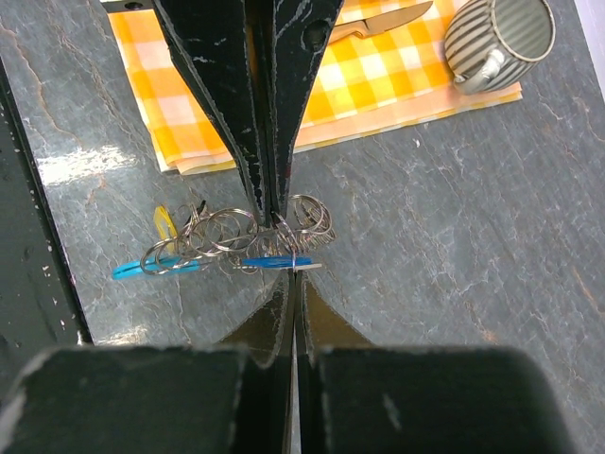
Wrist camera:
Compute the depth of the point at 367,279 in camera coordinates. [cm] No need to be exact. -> 36
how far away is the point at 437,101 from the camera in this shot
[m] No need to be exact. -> 0.41
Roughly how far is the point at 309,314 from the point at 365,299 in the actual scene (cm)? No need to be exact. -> 27
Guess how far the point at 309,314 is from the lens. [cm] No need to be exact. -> 10
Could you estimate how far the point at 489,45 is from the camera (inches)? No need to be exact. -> 14
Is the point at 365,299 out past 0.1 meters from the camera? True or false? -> true
